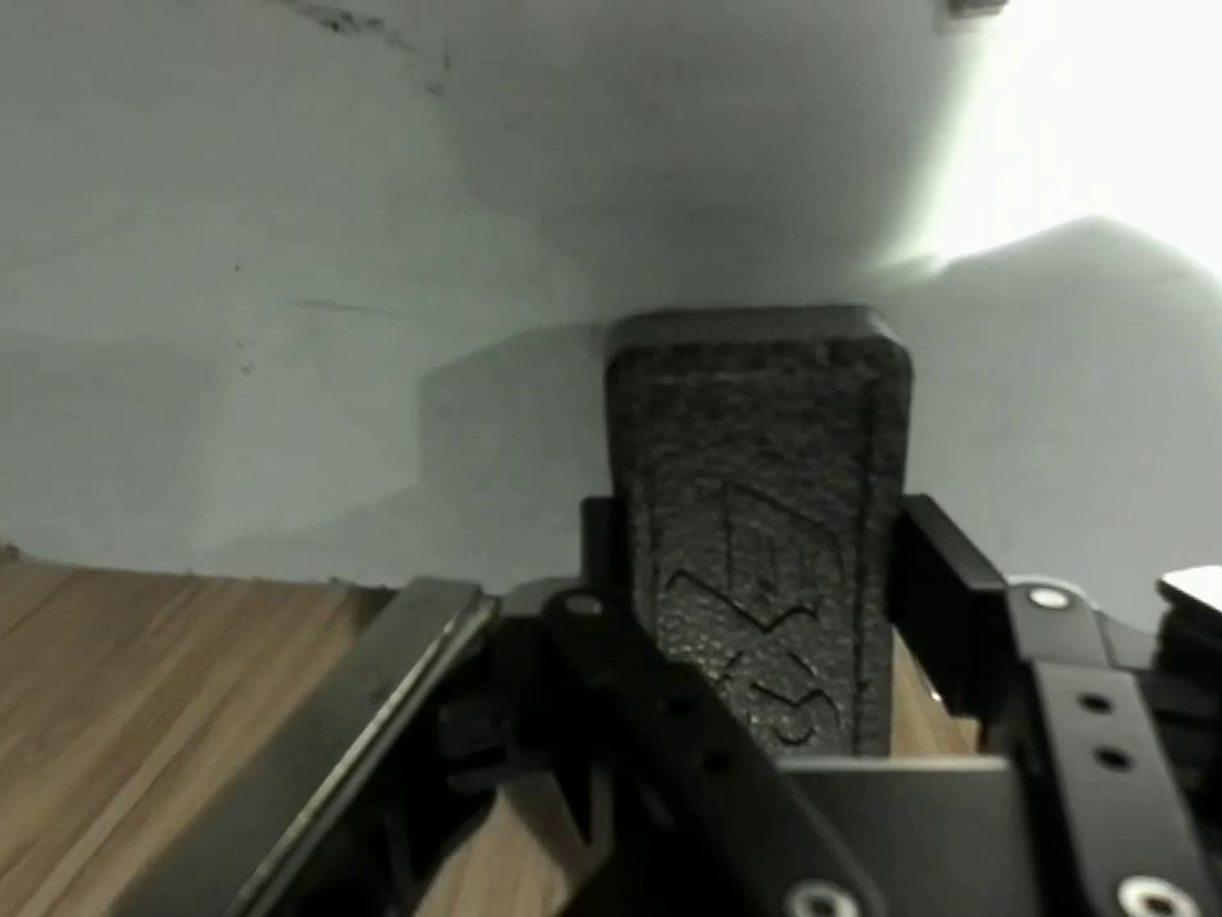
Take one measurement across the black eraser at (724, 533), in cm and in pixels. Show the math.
Actual size ~ 4.6 cm
Opposite edges: (617, 535), (891, 530)
Size in the image = sqrt((891 - 617)**2 + (535 - 530)**2) = 274 px
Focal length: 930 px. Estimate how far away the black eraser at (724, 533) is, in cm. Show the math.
Depth = focal length * actual size / size in the image = 930 * 4.6 / 274 = 15.6 cm
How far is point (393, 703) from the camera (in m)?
0.10
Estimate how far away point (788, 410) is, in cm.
15.3
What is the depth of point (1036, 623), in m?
0.11
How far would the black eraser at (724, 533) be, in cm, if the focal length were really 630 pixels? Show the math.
Depth = focal length * actual size / size in the image = 630 * 4.6 / 274 = 10.6 cm
